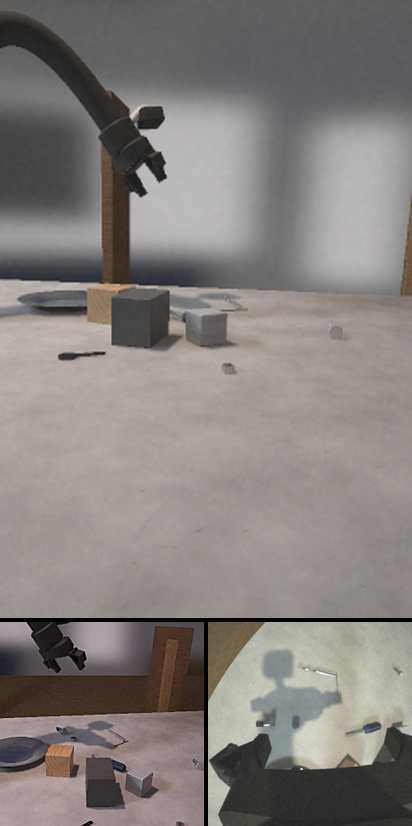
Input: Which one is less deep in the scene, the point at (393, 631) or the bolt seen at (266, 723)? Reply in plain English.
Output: The bolt seen at (266, 723) is closer to the camera.
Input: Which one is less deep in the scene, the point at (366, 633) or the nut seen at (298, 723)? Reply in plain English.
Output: The nut seen at (298, 723) is closer to the camera.
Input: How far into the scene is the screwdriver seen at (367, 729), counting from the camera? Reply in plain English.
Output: Its depth is about 12 inches.
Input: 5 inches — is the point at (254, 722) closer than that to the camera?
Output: nope
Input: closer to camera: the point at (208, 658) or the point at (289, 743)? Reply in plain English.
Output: the point at (289, 743)
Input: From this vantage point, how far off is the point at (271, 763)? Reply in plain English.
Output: Maybe 12 inches.
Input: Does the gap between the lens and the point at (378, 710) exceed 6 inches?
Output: yep
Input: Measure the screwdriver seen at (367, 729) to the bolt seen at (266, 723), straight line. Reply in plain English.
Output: I'd say 9 inches.
